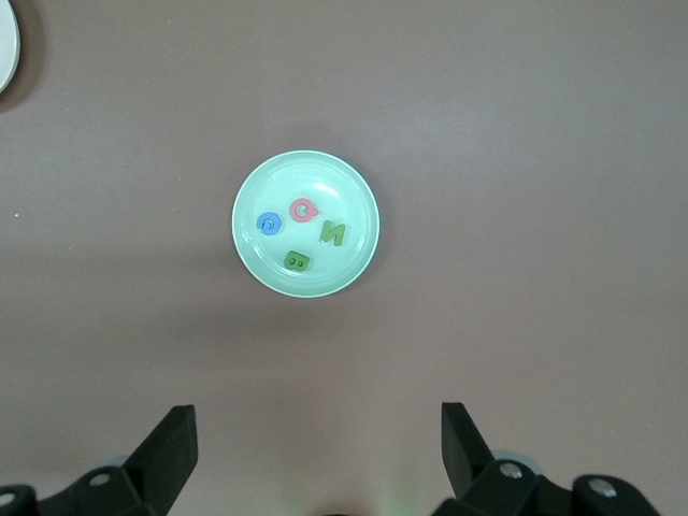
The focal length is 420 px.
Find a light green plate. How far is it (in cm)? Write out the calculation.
Pixel: (304, 215)
Endpoints: (232, 224), (378, 224)
Span in the image = 378 - 232 = 146 px
Actual span ≈ 19.7 cm
Distance from the camera = focal length × actual span / span in the image = 420 × 19.7 / 146 = 56.7 cm
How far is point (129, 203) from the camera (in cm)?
58.4
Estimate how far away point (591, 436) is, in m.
0.63
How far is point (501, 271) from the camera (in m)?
0.59
